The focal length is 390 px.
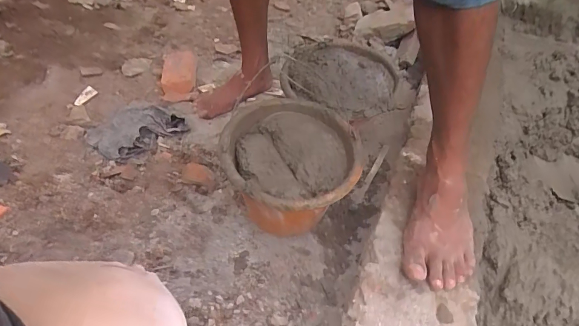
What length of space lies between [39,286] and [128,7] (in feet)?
3.915

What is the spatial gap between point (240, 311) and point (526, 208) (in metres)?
0.585

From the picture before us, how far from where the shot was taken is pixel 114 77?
1.009m

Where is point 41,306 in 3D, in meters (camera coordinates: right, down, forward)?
(-0.157, 0.091, 0.246)

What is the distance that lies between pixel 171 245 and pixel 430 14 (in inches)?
22.58

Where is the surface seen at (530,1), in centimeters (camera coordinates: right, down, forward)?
(73.2, -49.1, 117.9)

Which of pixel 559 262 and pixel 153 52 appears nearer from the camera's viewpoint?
pixel 559 262

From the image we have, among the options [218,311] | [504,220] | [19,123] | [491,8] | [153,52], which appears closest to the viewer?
[491,8]

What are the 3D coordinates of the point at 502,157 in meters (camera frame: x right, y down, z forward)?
(0.436, -0.012, 0.792)

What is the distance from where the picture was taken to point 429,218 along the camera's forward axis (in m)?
0.544

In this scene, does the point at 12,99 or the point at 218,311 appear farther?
the point at 12,99

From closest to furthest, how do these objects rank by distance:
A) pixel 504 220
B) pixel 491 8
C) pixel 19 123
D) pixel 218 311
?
pixel 491 8 < pixel 218 311 < pixel 504 220 < pixel 19 123

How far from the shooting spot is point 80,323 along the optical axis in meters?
0.241

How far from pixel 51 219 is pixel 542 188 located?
100.6 cm

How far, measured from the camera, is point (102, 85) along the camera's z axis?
0.987 metres

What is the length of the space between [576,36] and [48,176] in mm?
1469

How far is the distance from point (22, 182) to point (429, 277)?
0.772 meters

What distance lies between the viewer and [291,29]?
1212mm

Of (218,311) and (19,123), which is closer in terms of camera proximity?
(218,311)

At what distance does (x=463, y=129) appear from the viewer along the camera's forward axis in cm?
55.6

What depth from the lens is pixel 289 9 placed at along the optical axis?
1251 mm

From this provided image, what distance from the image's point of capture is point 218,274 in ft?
2.235

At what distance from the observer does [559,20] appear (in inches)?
47.17
